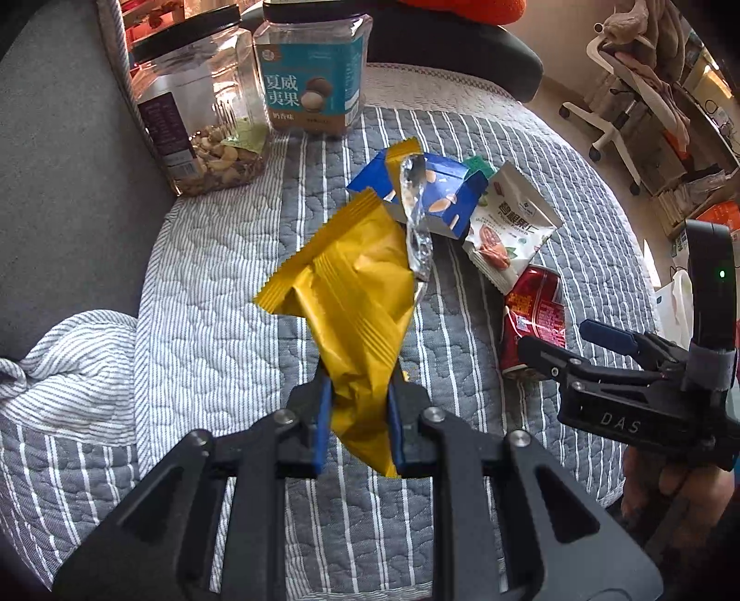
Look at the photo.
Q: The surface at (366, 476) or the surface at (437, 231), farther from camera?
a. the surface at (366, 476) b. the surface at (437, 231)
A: b
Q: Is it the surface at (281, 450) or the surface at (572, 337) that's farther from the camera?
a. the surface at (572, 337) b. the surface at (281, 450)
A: a
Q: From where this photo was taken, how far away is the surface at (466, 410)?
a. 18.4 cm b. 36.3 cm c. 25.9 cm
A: a
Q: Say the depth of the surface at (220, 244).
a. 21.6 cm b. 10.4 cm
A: a
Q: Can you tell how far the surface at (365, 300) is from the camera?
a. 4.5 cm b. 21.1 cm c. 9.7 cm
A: c
